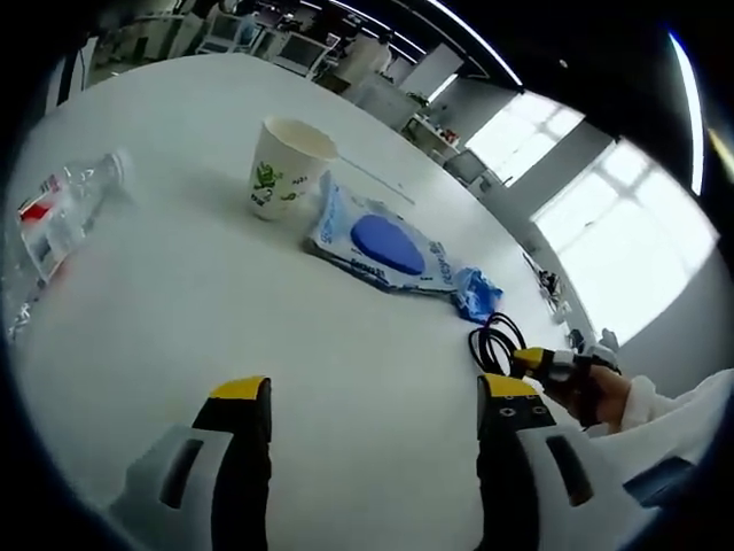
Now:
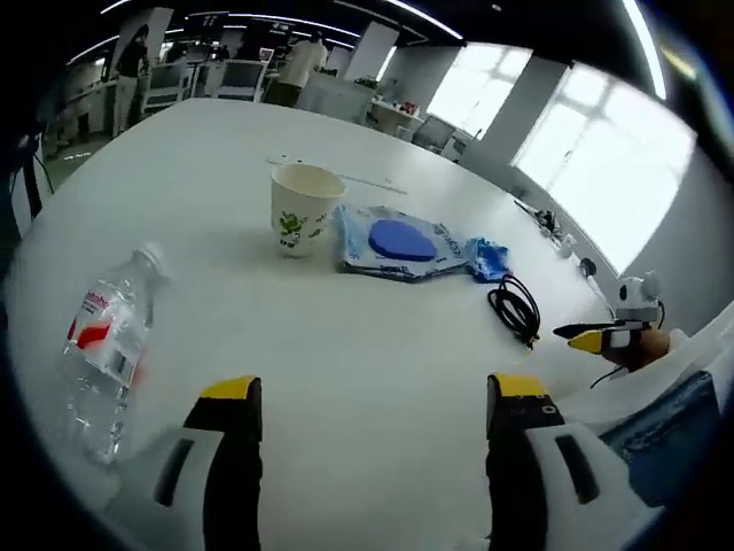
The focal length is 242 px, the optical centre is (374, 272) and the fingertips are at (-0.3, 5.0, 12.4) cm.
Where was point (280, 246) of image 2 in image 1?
[250, 201]
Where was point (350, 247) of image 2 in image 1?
[326, 228]
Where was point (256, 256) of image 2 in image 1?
[223, 206]
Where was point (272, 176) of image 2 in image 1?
[265, 122]
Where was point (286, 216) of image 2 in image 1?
[263, 167]
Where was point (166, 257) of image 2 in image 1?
[136, 174]
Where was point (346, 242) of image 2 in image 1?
[323, 222]
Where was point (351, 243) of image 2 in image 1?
[329, 225]
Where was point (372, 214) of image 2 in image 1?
[367, 206]
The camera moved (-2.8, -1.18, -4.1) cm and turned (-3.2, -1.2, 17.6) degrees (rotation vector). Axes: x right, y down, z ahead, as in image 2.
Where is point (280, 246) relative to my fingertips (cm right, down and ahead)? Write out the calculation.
Same point in image 1: (250, 201)
Lens distortion: too large to triangulate
Depth ≈ 23.5 cm
Right of the camera ≈ -9.7 cm
Down from the camera ≈ -2.7 cm
From the fingertips = (right, down, depth) − fingertips = (-9.7, -2.7, 23.5) − (-0.3, 5.0, 12.4) = (-9.4, -7.7, 11.1) cm
Between the fingers? no
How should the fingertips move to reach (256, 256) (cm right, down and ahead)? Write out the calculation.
Same point in image 1: (223, 206)
Lens distortion: too large to triangulate
Depth ≈ 22.7 cm
Right of the camera ≈ -12.2 cm
Down from the camera ≈ -1.6 cm
From the fingertips = (right, down, depth) − fingertips = (-12.2, -1.6, 22.7) − (-0.3, 5.0, 12.4) = (-11.9, -6.6, 10.3) cm
Between the fingers? no
